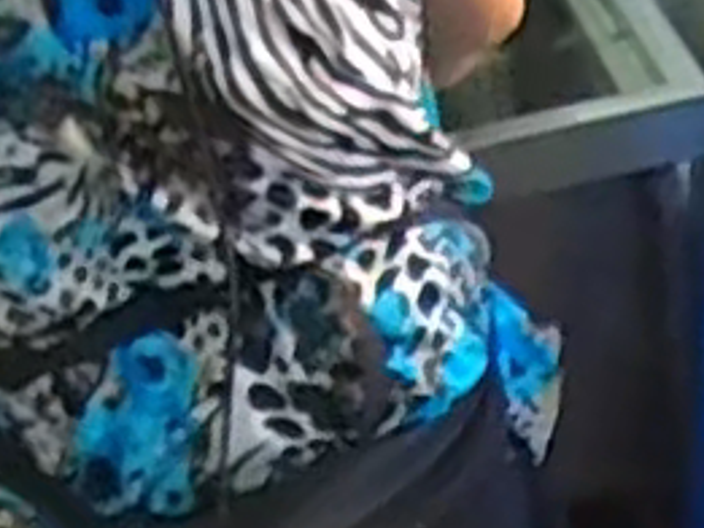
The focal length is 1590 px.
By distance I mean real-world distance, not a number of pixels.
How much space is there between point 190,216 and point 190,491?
172 millimetres

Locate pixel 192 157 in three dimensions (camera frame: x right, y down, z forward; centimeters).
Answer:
(-8.2, -5.5, 86.0)

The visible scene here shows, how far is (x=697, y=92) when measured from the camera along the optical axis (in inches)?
44.39

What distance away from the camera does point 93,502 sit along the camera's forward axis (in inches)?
37.31

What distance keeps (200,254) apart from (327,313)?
0.08 metres

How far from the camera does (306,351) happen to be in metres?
0.91

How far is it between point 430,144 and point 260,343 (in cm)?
15.3

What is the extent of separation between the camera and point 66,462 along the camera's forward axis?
943mm

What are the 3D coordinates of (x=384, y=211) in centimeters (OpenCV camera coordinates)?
(1.9, -2.9, 90.7)

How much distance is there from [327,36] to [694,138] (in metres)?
0.38

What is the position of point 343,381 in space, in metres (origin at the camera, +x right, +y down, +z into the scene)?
(-0.004, 0.067, 0.914)

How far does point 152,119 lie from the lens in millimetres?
849

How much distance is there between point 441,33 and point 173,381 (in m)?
0.30

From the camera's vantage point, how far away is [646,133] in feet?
3.75

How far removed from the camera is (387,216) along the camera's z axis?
909 mm

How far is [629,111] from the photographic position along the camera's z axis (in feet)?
3.72

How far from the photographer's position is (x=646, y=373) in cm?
135.4
